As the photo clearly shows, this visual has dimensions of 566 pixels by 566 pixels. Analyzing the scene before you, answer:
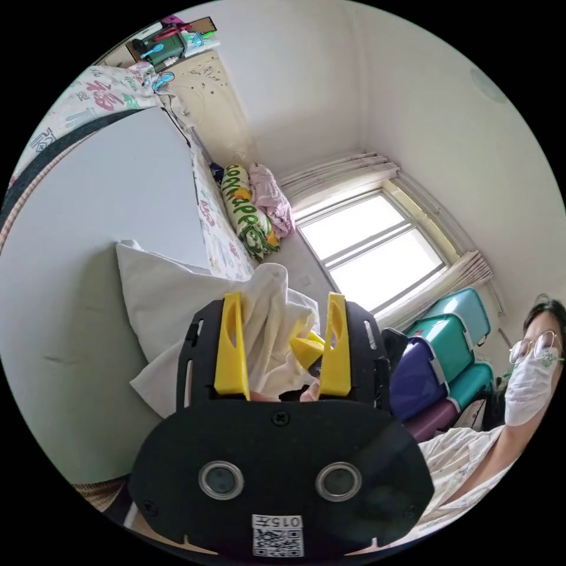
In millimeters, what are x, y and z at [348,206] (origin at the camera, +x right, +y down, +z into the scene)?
(1149, -1532, 2686)

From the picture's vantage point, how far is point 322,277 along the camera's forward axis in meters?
2.035

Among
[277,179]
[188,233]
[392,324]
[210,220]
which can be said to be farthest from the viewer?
[277,179]

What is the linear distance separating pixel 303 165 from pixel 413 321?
3176 millimetres

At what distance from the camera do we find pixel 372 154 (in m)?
2.457

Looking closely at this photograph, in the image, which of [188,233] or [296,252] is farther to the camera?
[296,252]

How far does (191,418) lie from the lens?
0.043 metres

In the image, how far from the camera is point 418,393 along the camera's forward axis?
740mm

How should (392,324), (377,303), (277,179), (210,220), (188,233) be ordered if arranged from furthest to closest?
(277,179), (377,303), (392,324), (210,220), (188,233)

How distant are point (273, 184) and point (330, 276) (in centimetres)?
135.1

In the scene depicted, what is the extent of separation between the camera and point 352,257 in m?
2.321

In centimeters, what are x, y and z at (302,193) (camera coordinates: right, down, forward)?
(26.8, -153.7, 238.9)

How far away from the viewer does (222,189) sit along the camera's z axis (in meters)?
1.784

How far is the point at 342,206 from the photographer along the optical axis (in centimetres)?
268.2

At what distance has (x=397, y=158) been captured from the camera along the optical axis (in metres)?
2.104

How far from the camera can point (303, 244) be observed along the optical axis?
7.212 feet

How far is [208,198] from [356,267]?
2.063 metres

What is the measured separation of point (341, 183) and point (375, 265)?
143.1 cm

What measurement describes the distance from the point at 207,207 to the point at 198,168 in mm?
660

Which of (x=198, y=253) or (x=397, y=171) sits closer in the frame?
(x=198, y=253)

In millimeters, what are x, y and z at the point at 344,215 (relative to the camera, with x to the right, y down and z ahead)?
(1043, -1321, 2672)

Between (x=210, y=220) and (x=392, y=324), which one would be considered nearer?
(x=210, y=220)

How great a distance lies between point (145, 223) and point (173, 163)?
58.4cm
